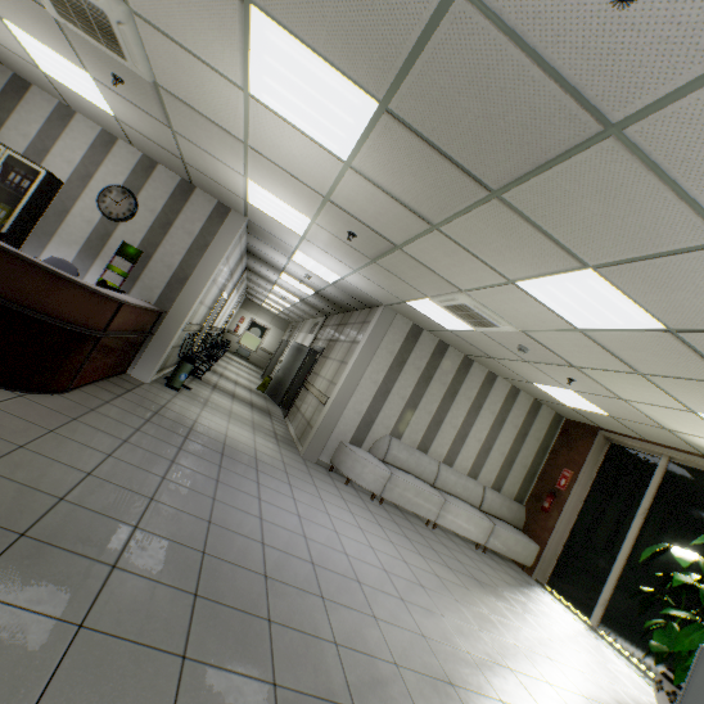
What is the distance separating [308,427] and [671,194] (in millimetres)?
7256

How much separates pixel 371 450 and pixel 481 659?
4472mm

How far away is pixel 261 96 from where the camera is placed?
3.39 meters

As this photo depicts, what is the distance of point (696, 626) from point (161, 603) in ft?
18.9

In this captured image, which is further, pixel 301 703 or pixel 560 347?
pixel 560 347

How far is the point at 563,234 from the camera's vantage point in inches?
117

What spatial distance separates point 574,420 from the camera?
352 inches

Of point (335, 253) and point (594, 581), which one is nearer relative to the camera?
point (335, 253)

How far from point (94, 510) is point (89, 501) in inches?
4.4

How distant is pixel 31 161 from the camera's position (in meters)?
6.03

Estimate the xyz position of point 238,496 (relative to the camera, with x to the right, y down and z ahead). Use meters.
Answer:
(-1.18, 1.51, 4.38)

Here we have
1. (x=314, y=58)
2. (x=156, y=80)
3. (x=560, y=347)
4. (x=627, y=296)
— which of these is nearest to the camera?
(x=314, y=58)

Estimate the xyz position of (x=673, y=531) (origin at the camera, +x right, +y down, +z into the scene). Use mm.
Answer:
(5130, 2851, 6378)

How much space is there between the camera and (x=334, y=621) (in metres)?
3.06

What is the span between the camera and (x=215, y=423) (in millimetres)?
6827

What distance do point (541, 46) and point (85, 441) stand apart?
4387 millimetres

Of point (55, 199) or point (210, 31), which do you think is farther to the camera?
point (55, 199)

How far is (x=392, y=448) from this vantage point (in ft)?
26.1

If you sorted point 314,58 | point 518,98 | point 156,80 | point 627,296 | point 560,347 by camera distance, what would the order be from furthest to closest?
point 560,347
point 156,80
point 627,296
point 314,58
point 518,98

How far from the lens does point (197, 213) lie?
712 cm

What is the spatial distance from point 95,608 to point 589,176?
11.5 feet

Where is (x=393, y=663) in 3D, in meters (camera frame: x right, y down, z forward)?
(0.30, 2.19, 2.92)

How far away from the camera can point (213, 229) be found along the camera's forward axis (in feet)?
23.6
